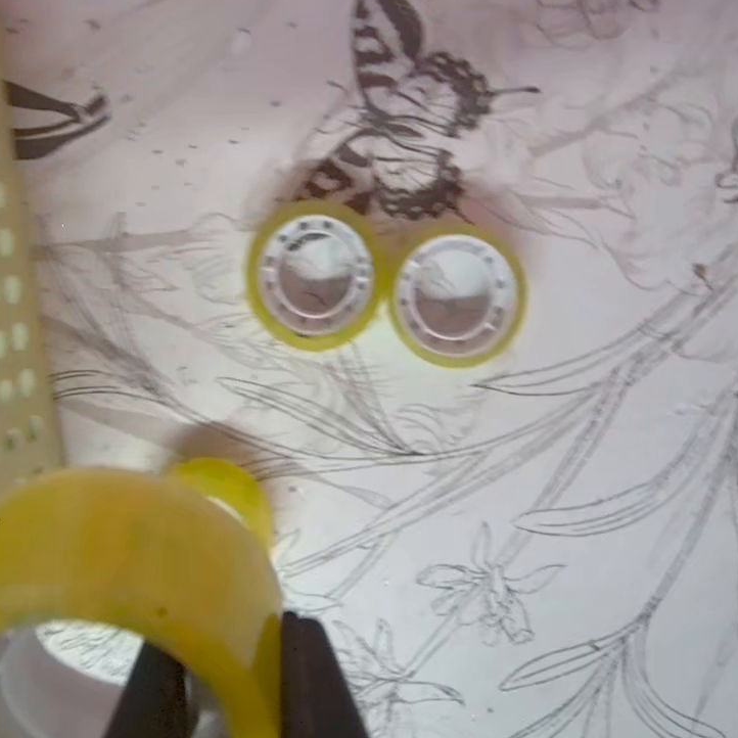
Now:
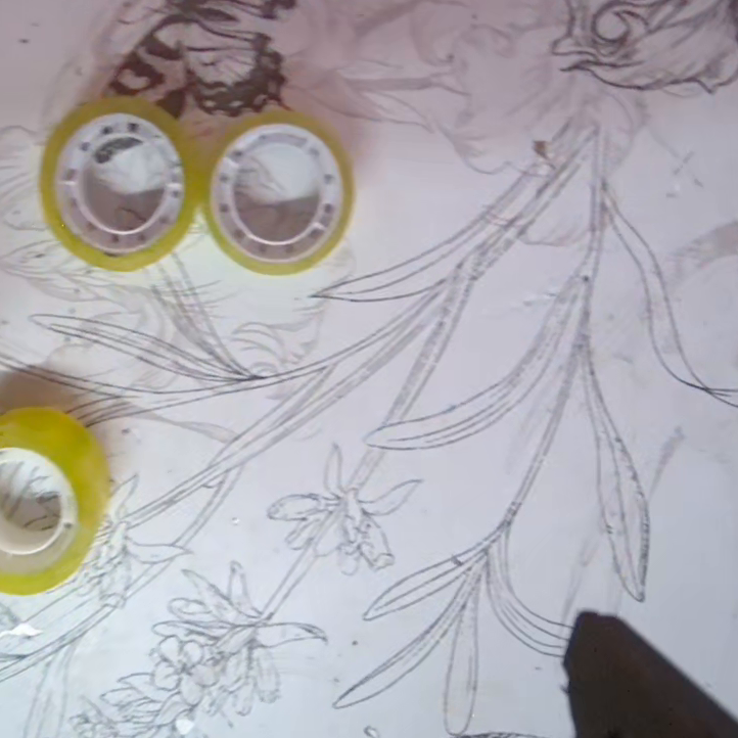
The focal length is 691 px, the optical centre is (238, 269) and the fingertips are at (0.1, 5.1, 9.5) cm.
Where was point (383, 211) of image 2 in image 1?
[545, 315]
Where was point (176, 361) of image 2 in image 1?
[343, 431]
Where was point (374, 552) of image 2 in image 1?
[515, 627]
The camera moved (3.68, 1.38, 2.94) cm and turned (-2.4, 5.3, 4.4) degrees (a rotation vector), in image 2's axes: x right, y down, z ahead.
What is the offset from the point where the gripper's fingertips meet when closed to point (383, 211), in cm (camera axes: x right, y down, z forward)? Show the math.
In image 1: (545, 315)
Lens distortion: small
With the camera's turn undone = (545, 315) rotated by (2.4, -5.3, -4.4) degrees = (472, 264)
Shift in x = 472 - 383 = 89 px
Pixels from centre = 472 - 238 = 234 px
Depth = (focal length × move right - pixels from centre × move ahead) / shift = (691 × 3.68 - 234 × 2.94) / 89 = (2542.88 - 687.96) / 89 = 1854.92 / 89 = 20.8 cm
Right of the camera ≈ 4.4 cm
Down from the camera ≈ -1.6 cm
Offset = (right, down, depth) - fingertips = (4.4, -1.6, 20.8) - (0.1, 5.1, 9.5) = (4.3, -6.7, 11.3) cm
If I closed now, would that point be between the fingertips? no
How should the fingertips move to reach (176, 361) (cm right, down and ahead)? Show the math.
In image 1: (343, 431)
Lens distortion: small
With the camera's turn undone = (343, 431) rotated by (2.4, -5.3, -4.4) degrees = (289, 393)
Shift in x = 289 - 176 = 113 px
Pixels from centre = 289 - 238 = 51 px
Depth = (focal length × move right - pixels from centre × move ahead) / shift = (691 × 3.68 - 51 × 2.94) / 113 = (2542.88 - 149.94) / 113 = 2392.94 / 113 = 21.2 cm
Right of the camera ≈ -1.9 cm
Down from the camera ≈ 2.6 cm
Offset = (right, down, depth) - fingertips = (-1.9, 2.6, 21.2) - (0.1, 5.1, 9.5) = (-2.0, -2.5, 11.7) cm
If I closed now, would that point be between the fingertips? no
